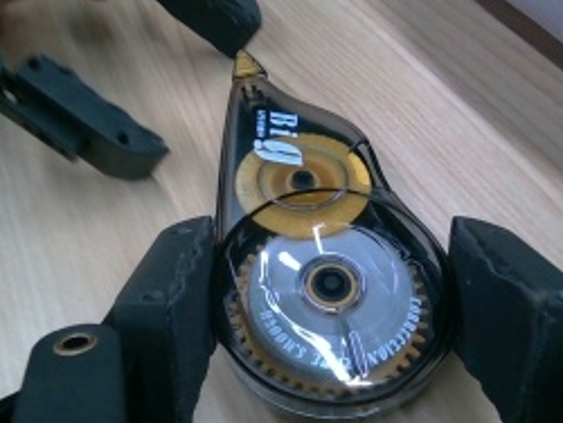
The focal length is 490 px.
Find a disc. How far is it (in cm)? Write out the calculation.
Position in the image: (329, 185)
Opposite edges: (245, 210), (362, 164)
Span in pixels = √((362 − 245)² + (210 − 164)²) = 126 px
True span ≈ 2.6 cm
Distance from the camera = focal length × true span ÷ span in pixels = 490 × 2.6 ÷ 126 = 10.1 cm
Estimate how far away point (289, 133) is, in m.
0.104
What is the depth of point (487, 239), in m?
0.082
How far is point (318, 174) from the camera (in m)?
0.098
